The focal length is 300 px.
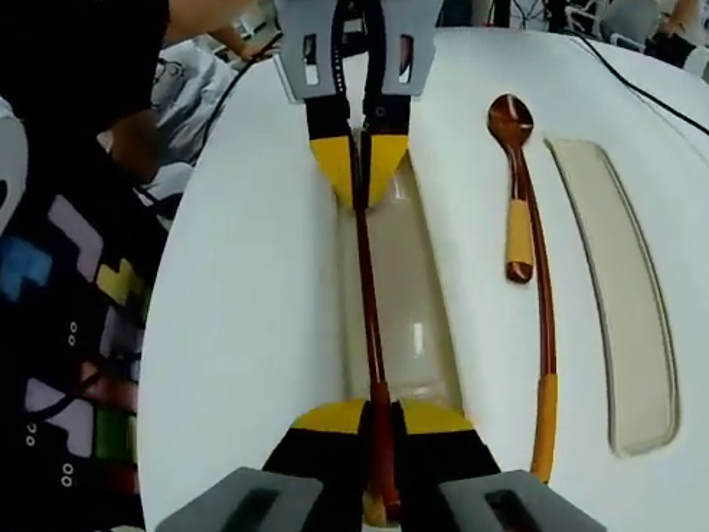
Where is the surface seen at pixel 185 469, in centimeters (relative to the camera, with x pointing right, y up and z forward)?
(-10.5, -12.0, 13.0)

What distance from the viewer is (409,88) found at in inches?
5.19

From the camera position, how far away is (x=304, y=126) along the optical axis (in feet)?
0.866

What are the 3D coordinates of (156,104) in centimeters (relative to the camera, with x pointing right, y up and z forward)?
(-41.8, 32.5, 46.1)

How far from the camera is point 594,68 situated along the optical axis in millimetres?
263

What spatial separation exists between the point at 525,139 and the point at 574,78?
0.202 m

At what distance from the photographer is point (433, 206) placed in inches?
7.30

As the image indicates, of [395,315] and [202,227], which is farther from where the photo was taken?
[202,227]

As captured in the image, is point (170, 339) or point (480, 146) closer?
point (170, 339)

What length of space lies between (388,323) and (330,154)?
9.1 centimetres

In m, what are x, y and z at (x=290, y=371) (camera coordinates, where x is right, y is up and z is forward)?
(-0.034, -0.055, 0.151)

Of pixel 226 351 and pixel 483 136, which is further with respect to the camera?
pixel 483 136

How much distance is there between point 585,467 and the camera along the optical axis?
9.0 cm

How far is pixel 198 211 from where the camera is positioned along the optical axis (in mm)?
235

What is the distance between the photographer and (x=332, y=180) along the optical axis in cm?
15.8

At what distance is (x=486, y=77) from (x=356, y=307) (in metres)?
0.290

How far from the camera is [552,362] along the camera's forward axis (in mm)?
120

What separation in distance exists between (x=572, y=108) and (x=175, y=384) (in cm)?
41.2

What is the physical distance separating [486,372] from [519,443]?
0.040 meters

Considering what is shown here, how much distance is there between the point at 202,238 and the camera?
0.709 feet

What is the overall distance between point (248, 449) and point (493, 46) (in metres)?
0.509

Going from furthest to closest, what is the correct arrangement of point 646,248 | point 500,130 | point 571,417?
point 500,130, point 646,248, point 571,417

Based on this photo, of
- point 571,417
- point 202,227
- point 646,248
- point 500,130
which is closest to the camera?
point 571,417
